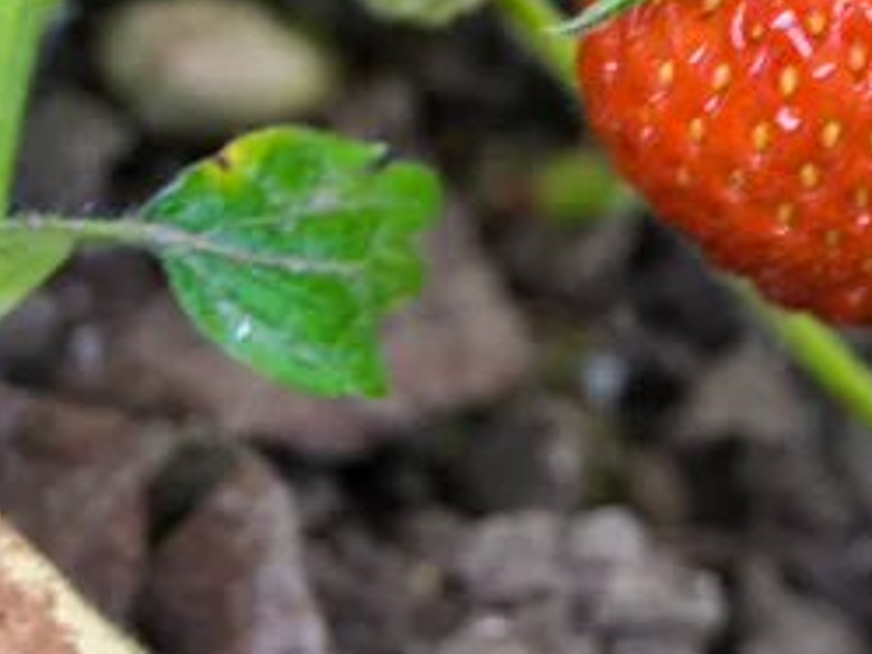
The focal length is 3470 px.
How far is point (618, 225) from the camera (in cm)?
26.0
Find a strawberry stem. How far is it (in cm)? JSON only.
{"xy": [768, 316], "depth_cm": 22.7}
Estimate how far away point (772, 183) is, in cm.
18.0
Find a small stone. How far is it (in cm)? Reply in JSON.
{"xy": [313, 424], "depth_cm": 23.4}
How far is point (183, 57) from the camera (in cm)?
24.8
